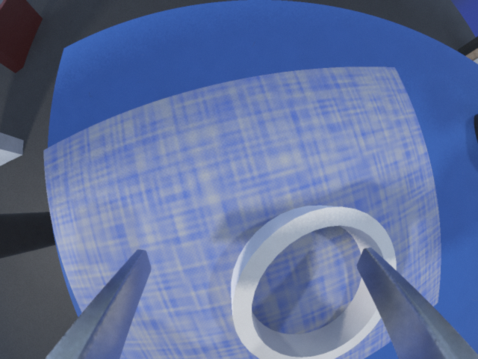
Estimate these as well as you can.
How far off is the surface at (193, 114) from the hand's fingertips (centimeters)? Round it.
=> 9 cm
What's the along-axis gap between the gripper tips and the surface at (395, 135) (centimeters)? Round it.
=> 6 cm
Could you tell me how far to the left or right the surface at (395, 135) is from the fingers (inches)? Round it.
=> 4 in right
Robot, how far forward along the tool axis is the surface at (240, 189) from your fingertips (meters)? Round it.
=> 0.04 m
